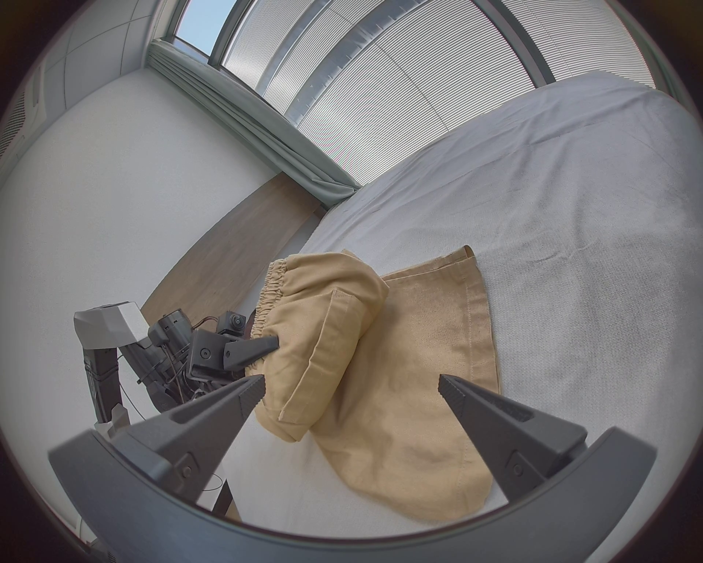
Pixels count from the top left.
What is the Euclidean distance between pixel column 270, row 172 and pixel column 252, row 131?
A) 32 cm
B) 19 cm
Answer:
A)
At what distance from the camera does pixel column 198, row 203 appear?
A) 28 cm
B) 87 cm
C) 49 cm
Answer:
B)
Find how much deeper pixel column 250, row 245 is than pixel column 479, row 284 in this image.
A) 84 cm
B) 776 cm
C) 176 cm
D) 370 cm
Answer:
A)
